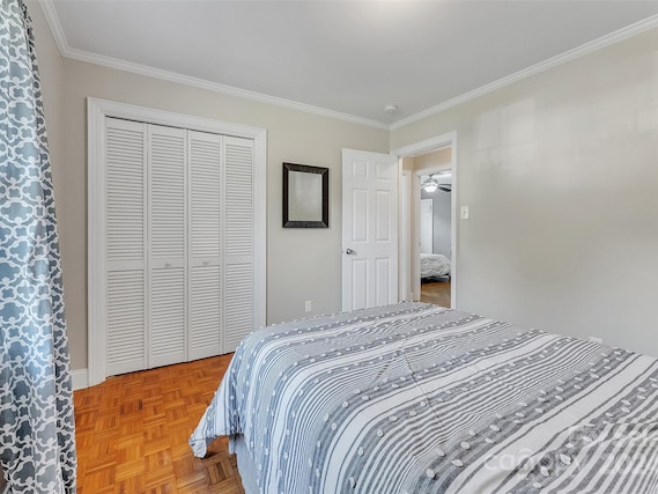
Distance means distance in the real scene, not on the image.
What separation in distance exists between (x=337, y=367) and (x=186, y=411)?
4.79ft

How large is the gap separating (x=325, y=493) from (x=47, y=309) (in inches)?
47.0

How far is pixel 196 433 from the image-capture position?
1.49 meters

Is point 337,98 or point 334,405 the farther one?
point 337,98

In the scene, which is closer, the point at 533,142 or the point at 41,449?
the point at 41,449

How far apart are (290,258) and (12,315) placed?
2246 mm

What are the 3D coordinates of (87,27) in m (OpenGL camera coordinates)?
(-1.57, 1.42, -1.94)

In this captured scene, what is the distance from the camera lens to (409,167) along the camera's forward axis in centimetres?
485

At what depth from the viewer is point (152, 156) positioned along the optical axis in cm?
249

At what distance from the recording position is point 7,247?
1.07m

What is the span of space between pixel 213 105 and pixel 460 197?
8.19ft

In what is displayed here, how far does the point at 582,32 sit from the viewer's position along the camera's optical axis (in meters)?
2.11

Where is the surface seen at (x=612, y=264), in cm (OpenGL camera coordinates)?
(194, -12, -219)

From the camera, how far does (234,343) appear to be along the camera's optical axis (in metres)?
2.89

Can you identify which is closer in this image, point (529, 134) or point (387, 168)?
point (529, 134)

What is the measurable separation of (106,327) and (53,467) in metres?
1.42

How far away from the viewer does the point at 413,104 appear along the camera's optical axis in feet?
10.6

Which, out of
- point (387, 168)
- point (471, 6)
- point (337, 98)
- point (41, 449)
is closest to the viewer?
point (41, 449)

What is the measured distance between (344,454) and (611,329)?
2390 millimetres

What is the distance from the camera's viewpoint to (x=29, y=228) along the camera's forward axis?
1.11 m

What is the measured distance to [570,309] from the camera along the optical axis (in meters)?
2.38

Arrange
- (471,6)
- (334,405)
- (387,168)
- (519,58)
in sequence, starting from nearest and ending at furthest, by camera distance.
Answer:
(334,405), (471,6), (519,58), (387,168)

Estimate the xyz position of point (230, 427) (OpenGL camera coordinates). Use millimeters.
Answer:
(-447, -816, -1377)
